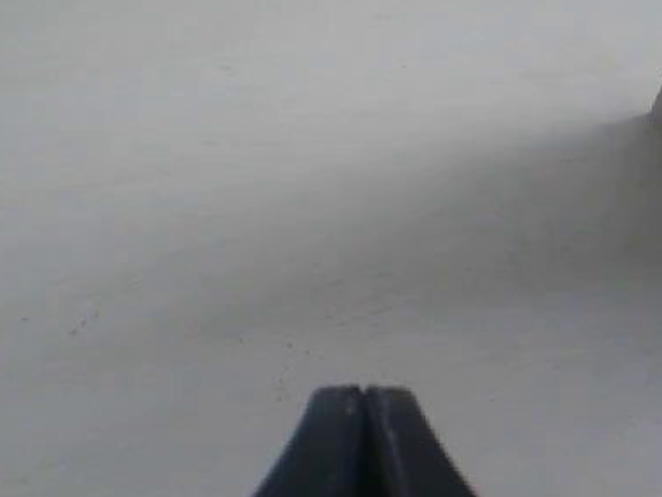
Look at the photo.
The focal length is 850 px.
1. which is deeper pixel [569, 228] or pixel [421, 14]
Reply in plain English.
Between pixel [569, 228] and pixel [421, 14], the one lying at greater depth is pixel [421, 14].
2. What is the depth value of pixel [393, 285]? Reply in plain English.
Looking through the camera, pixel [393, 285] is about 37.0 centimeters away.
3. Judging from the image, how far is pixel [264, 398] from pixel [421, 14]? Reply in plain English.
From pixel [264, 398] to pixel [421, 14] it is 22.5 centimeters.
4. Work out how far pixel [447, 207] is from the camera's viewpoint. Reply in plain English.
Pixel [447, 207] lies at roughly 38.9 centimeters from the camera.
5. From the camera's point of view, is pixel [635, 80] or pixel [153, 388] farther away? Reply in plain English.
Between pixel [153, 388] and pixel [635, 80], the object deeper in the scene is pixel [635, 80].
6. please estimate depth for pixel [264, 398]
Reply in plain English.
From the viewpoint of this photo, pixel [264, 398] is 34.7 centimeters away.
